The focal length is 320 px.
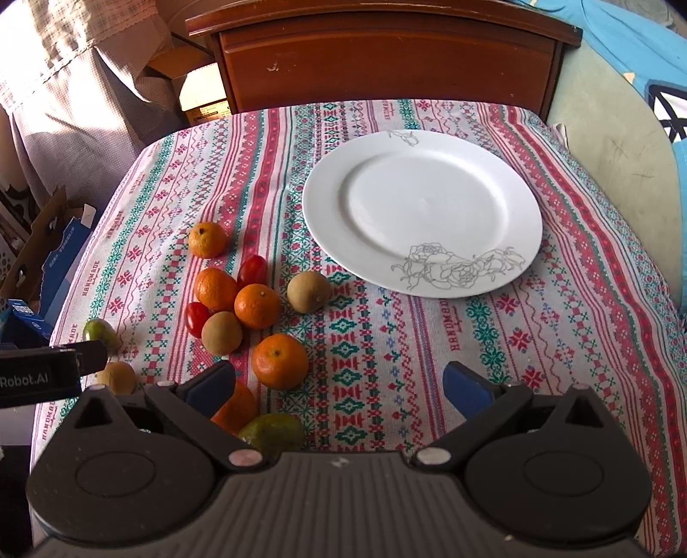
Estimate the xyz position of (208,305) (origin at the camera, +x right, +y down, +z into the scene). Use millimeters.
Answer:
(-87, 11, 203)

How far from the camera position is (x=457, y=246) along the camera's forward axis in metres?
0.230

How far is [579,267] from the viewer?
21.3 cm

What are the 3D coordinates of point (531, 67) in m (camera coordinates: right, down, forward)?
(0.254, -0.291, 0.287)

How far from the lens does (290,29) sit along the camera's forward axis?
0.279 metres

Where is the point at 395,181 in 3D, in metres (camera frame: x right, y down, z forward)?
(0.050, -0.096, 0.274)

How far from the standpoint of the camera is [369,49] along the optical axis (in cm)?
30.2

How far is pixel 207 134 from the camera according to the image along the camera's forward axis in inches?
13.66

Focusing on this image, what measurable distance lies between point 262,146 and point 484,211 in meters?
0.247

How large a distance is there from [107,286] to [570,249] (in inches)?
16.29

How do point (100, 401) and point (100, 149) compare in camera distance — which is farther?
point (100, 149)

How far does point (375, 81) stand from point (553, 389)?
0.380 meters

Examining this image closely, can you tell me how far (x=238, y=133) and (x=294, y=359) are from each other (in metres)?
0.306

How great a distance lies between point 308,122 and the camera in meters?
0.349

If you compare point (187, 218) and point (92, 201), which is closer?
point (187, 218)

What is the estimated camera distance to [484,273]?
0.673 ft

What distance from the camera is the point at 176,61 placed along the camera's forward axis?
18.40 inches

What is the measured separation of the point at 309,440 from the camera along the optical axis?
164 mm

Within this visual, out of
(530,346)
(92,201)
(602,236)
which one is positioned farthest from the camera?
(92,201)

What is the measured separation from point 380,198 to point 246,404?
0.634 feet

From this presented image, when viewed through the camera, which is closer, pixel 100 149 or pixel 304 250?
pixel 304 250

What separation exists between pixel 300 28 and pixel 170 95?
1.029ft

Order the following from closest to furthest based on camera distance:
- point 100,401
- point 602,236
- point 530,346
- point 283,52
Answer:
point 100,401 → point 530,346 → point 602,236 → point 283,52
